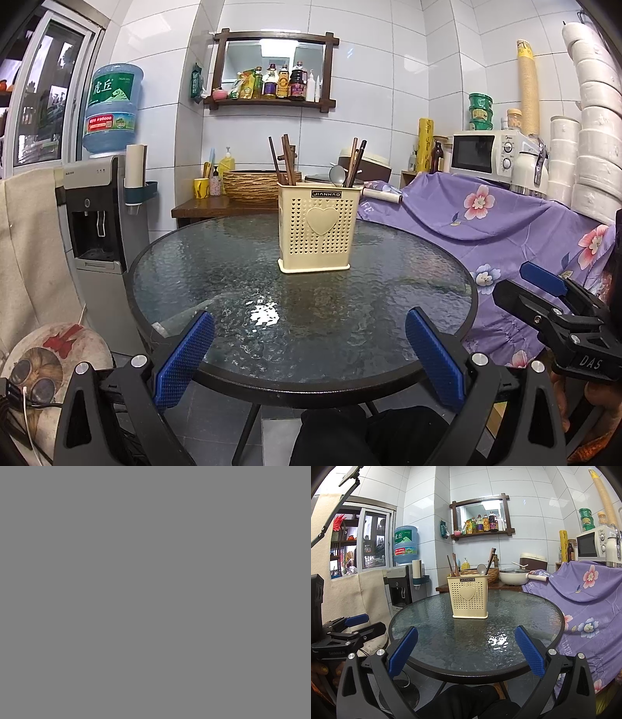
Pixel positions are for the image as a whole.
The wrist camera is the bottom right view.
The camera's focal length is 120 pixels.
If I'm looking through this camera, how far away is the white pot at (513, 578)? Somewhere near 91.8 cm.
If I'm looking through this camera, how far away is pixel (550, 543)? Somewhere near 107.7 cm.
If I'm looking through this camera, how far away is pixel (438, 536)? Somewhere near 116.9 cm.
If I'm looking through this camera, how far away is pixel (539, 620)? Somewhere near 36.4 cm.
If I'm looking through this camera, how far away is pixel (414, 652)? Somewhere near 25.5 cm.
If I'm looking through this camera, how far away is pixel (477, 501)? Somewhere near 119.0 cm.
